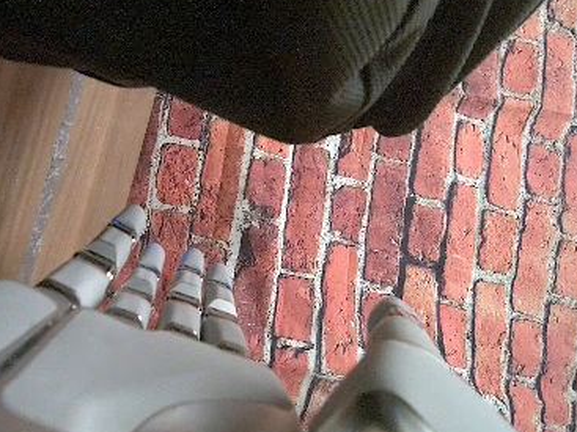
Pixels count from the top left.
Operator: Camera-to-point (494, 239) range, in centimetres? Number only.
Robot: 66.5
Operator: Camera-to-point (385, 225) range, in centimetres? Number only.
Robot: 60.8
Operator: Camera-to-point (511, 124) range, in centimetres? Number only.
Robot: 70.1
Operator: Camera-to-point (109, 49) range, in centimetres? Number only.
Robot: 8.7
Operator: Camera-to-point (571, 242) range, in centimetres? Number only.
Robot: 70.0
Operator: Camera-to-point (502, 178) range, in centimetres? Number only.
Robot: 68.5
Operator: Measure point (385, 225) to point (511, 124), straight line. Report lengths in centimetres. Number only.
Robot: 28.9
